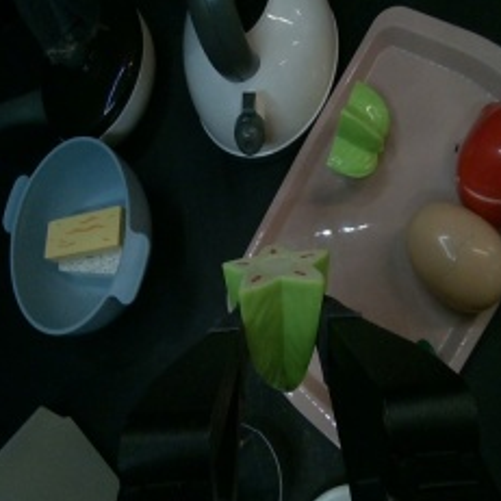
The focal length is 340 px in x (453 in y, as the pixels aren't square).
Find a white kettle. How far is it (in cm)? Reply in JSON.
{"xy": [257, 46], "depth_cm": 23.1}
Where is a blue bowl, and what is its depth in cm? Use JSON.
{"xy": [22, 220], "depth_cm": 28.2}
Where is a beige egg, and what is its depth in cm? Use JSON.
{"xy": [463, 252], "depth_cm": 20.2}
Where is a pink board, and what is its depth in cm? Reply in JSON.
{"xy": [430, 68], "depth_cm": 25.8}
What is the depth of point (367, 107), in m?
0.242
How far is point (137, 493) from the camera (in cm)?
6.9
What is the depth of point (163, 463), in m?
0.069
